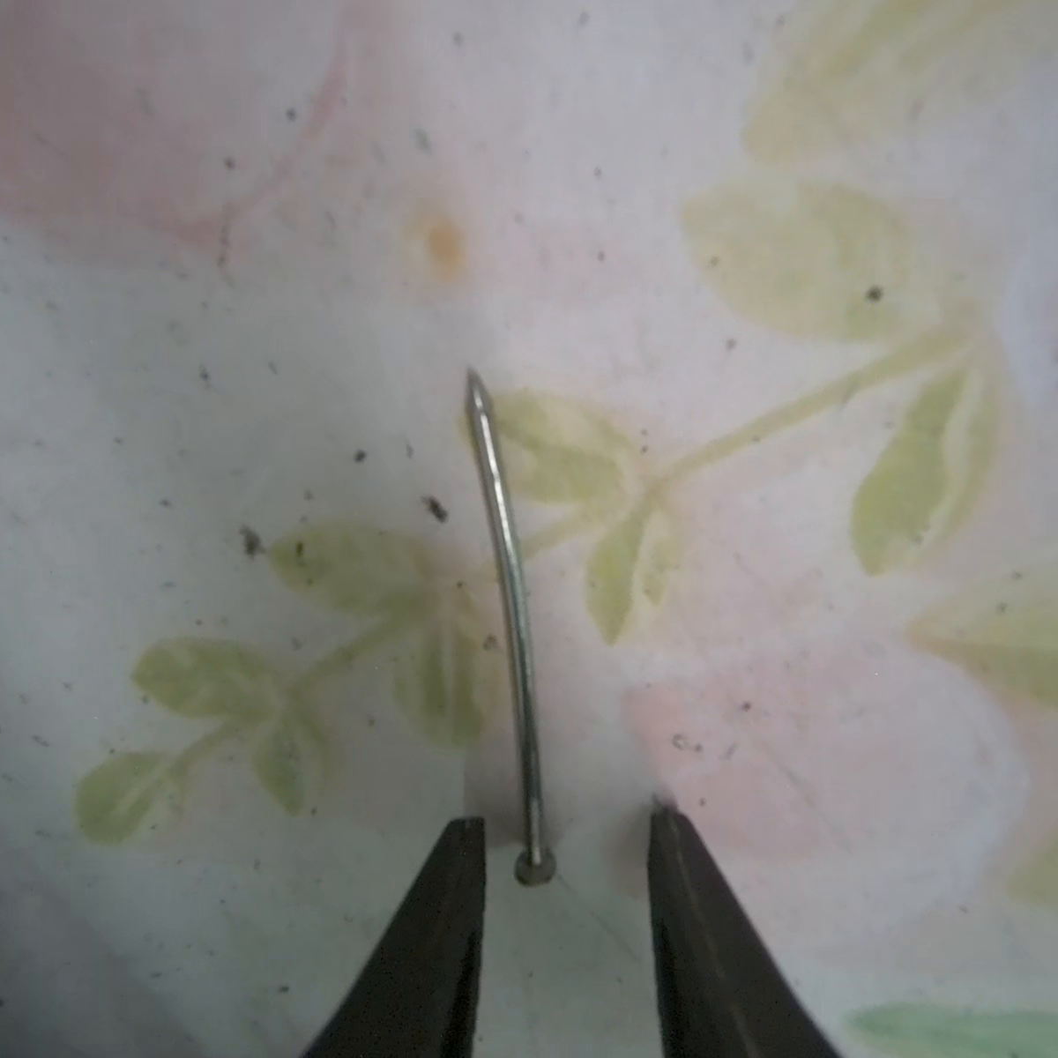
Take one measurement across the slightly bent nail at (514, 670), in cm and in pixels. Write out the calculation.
Physical span ≈ 7.8 cm
Edge pixels: (484, 385), (537, 885)
Span in pixels = √((537 - 484)² + (885 - 385)²) = 503 px
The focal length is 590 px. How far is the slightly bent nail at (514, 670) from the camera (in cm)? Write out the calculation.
Depth = focal length · physical span / span in pixels = 590 · 7.8 / 503 = 9.1 cm
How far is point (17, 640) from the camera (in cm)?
9.7
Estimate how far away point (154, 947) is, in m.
0.114
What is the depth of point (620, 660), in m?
0.089
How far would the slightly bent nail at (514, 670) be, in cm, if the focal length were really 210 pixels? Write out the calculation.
Depth = focal length · physical span / span in pixels = 210 · 7.8 / 503 = 3.3 cm
